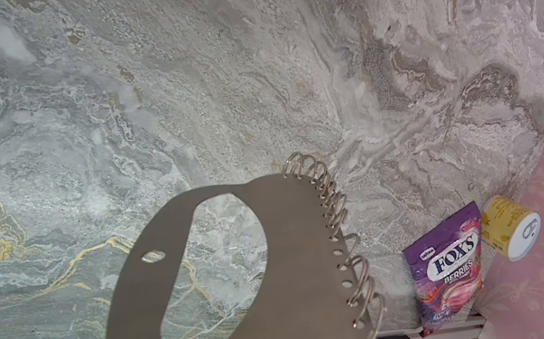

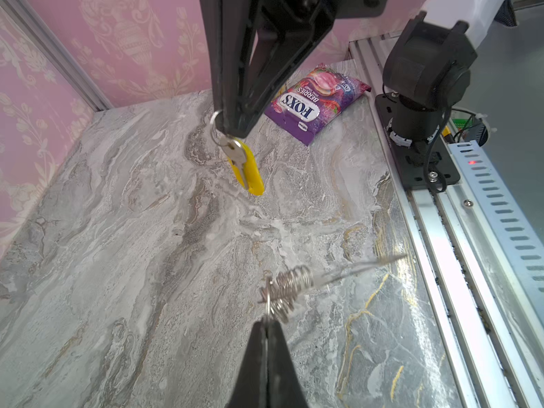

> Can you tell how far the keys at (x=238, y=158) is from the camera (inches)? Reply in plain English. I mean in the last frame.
Looking through the camera, the keys at (x=238, y=158) is about 5.1 inches away.
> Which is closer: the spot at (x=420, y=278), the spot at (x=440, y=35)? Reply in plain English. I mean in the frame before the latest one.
Of the spot at (x=440, y=35) and the spot at (x=420, y=278), the one nearer the lens is the spot at (x=440, y=35).
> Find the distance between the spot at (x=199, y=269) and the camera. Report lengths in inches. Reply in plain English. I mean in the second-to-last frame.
The range from the camera to the spot at (x=199, y=269) is 15.1 inches.
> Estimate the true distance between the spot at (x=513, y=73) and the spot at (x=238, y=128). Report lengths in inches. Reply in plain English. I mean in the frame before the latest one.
Between the spot at (x=513, y=73) and the spot at (x=238, y=128), the distance is 14.7 inches.
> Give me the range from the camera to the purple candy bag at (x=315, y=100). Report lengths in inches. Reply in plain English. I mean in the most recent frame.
Relative to the camera, the purple candy bag at (x=315, y=100) sits at a depth of 17.1 inches.
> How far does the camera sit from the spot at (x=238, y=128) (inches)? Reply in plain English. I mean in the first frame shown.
The spot at (x=238, y=128) lies at roughly 13.9 inches from the camera.
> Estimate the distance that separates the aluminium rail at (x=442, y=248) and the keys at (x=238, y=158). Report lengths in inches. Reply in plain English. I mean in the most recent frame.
Going straight from the aluminium rail at (x=442, y=248) to the keys at (x=238, y=158) covers 11.3 inches.
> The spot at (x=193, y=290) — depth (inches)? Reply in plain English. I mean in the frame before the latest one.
In camera coordinates, the spot at (x=193, y=290) has a depth of 15.3 inches.
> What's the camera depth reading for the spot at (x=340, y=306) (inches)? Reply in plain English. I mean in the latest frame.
From where the picture was taken, the spot at (x=340, y=306) is about 11.0 inches away.
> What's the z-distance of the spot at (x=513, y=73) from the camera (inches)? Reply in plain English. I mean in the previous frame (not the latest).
Seen from the camera, the spot at (x=513, y=73) lies at a depth of 18.6 inches.
